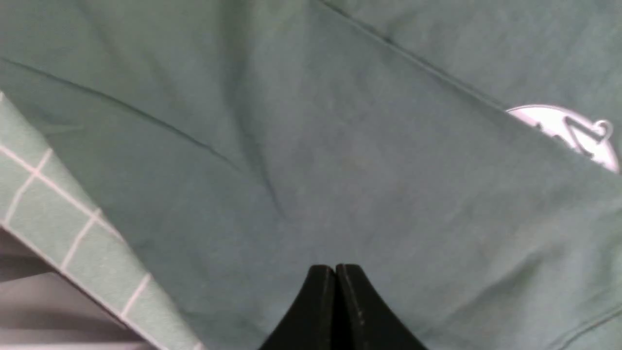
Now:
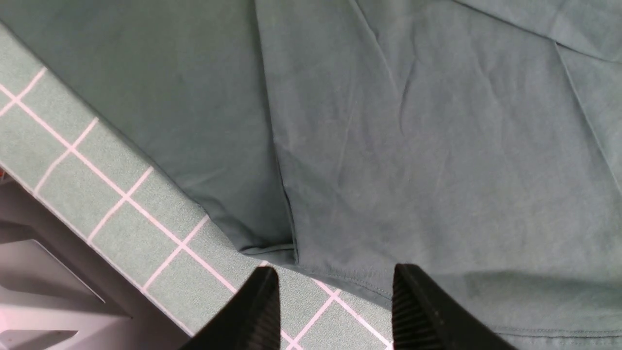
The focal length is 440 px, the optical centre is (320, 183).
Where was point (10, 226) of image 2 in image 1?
[30, 261]
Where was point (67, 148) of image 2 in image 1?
[31, 173]
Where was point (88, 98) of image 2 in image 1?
[43, 117]
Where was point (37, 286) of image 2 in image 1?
[54, 319]
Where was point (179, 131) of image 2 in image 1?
[138, 139]
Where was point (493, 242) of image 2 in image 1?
[513, 221]
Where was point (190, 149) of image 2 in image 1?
[151, 157]
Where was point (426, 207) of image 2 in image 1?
[424, 188]
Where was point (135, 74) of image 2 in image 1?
[86, 83]
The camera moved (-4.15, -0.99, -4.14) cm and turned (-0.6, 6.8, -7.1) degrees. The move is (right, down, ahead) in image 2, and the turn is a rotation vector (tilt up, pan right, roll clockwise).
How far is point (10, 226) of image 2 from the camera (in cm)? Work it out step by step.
Same point in image 1: (30, 261)
Lens distortion: small
Without the rotation = (30, 261) rotated by (0.6, -6.8, 7.1) degrees = (-59, 220)
Parallax in x = -59 - 10 = -69 px
Pixels from centre = -59 - 320 = -379 px
Depth = (focal length · move right - pixels from centre · move ahead) / parallax = (440 · (-4.15) - (-379) · (-4.14)) / (-69) = (-1826 - 1569.06) / (-69) = -3395.06 / (-69) = 49.2 cm
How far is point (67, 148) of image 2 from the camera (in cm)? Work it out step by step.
Same point in image 1: (31, 173)
Lens distortion: small
Without the rotation = (31, 173) rotated by (0.6, -6.8, 7.1) degrees = (-46, 125)
Parallax in x = -46 - 67 = -113 px
Pixels from centre = -46 - 320 = -366 px
Depth = (focal length · move right - pixels from centre · move ahead) / parallax = (440 · (-4.15) - (-366) · (-4.14)) / (-113) = (-1826 - 1515.24) / (-113) = -3341.24 / (-113) = 29.6 cm
